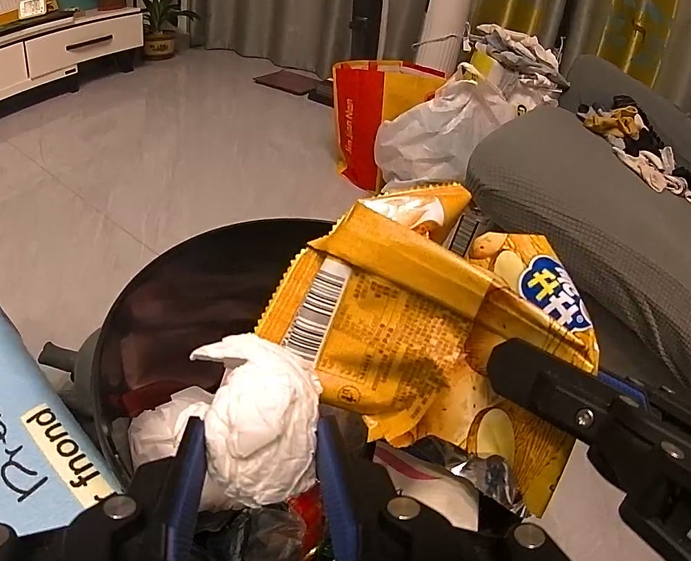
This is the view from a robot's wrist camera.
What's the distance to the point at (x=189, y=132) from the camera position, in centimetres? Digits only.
124.6
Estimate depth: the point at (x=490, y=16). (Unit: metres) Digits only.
1.360
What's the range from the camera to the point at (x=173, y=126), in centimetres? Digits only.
126.6
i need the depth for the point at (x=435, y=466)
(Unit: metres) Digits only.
0.172
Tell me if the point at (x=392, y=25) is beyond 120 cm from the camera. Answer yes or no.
Yes.
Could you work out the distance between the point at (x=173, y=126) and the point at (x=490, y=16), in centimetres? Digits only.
127.5
